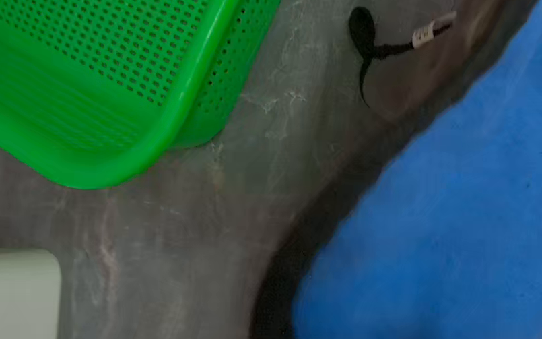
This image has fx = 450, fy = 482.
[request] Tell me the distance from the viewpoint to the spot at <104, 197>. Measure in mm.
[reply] Around 438 mm
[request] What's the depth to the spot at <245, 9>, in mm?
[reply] Around 324 mm
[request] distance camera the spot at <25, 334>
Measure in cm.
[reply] Around 42.7 cm
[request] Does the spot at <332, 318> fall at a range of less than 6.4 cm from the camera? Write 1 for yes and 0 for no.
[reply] 0
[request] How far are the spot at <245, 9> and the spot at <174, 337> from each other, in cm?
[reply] Around 23.4 cm
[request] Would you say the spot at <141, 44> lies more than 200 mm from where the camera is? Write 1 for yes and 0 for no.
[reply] 1
